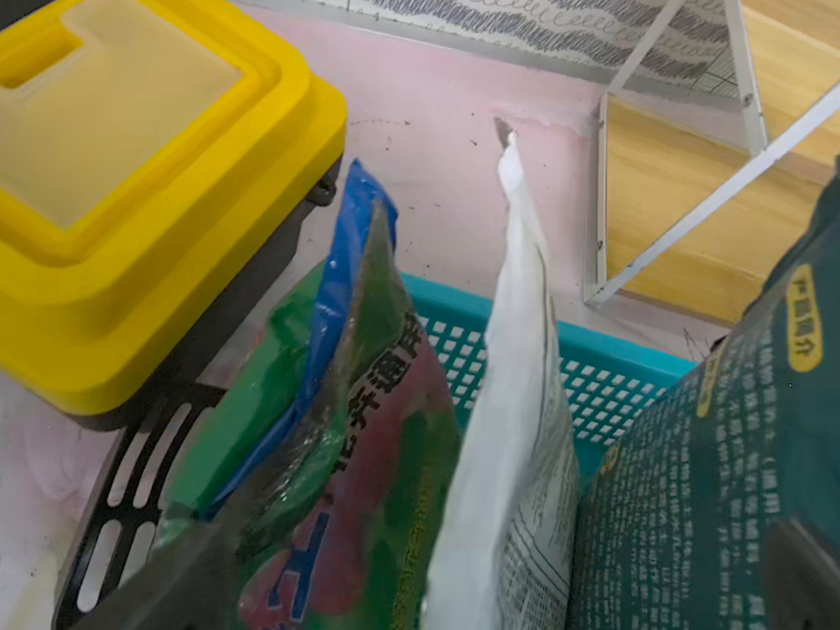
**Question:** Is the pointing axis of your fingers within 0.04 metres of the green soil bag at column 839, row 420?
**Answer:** no

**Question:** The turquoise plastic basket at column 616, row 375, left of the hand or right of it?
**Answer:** right

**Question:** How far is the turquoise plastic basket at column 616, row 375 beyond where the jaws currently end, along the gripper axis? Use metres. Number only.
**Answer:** 0.208

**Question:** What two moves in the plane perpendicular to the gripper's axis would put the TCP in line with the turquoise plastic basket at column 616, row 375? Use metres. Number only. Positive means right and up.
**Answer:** (0.072, -0.138)

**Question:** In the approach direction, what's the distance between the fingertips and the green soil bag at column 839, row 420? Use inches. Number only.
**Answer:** 1.4

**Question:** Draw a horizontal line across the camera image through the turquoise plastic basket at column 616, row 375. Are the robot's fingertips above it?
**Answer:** no

